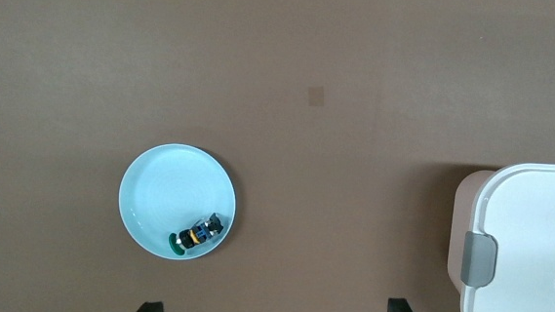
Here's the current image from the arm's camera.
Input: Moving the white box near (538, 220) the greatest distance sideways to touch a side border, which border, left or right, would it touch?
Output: Left
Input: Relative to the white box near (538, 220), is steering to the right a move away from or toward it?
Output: Toward
